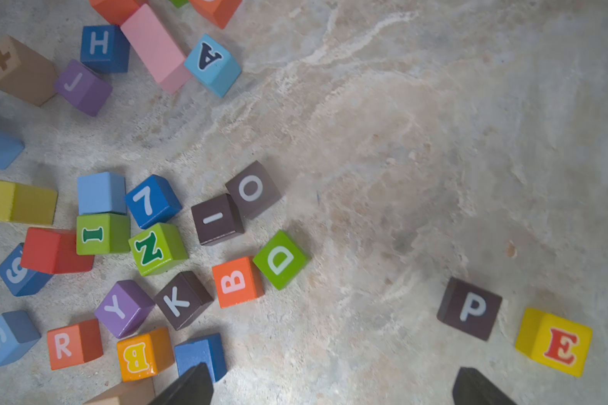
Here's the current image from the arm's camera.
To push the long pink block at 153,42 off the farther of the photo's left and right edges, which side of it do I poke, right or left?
left
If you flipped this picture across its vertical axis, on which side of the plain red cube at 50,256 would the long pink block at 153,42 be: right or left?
left
